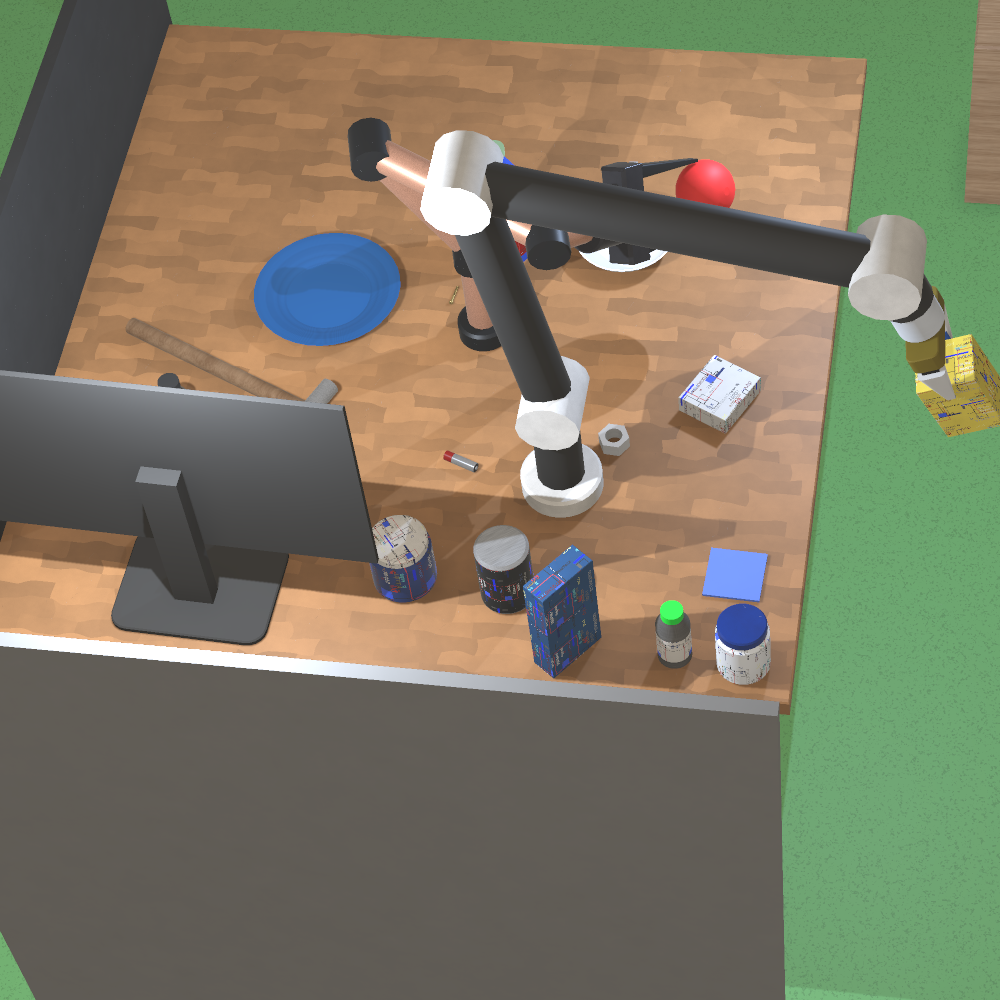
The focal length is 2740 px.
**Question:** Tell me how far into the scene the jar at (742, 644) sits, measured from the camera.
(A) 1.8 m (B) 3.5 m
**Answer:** B

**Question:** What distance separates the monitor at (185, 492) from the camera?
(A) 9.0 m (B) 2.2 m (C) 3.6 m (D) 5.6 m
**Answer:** C

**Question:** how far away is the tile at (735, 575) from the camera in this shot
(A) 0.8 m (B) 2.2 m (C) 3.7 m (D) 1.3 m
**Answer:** C

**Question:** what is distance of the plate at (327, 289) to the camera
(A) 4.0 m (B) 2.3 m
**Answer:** A

